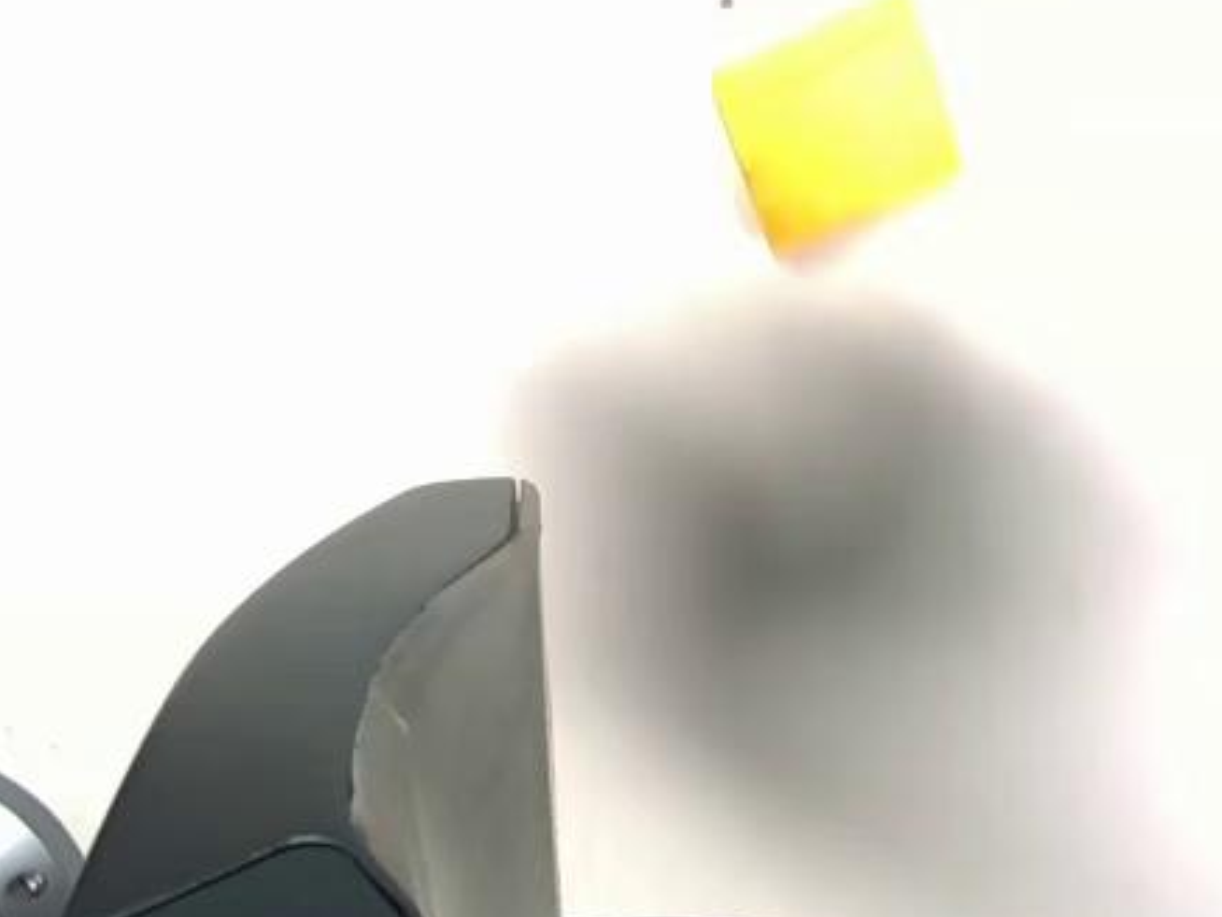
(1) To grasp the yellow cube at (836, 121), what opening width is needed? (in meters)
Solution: Around 0.044 meters
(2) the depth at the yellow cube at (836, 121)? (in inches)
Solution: Around 9.3 inches
